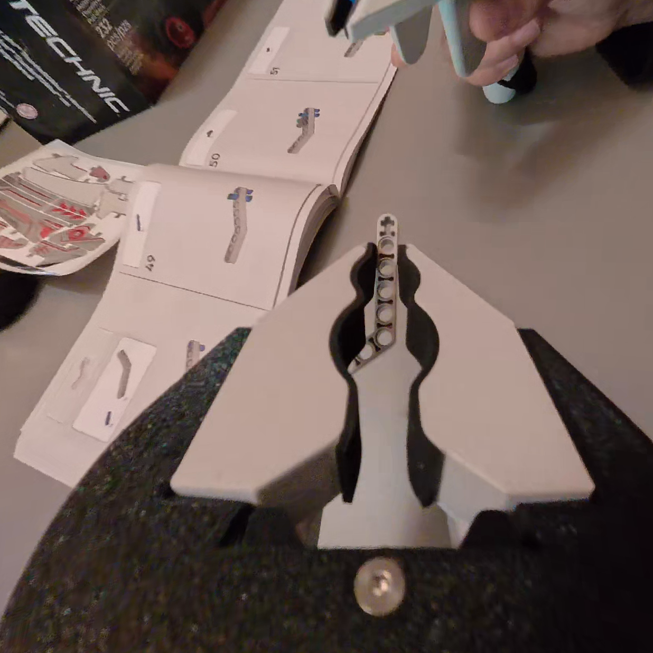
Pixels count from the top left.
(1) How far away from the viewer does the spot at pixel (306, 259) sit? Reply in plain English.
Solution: Roughly 24.5 cm.
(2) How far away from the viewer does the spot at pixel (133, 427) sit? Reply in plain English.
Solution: Roughly 8.1 cm.
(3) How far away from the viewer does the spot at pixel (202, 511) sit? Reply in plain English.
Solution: Roughly 6.7 cm.
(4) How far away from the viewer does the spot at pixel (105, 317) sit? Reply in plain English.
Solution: Roughly 27.7 cm.
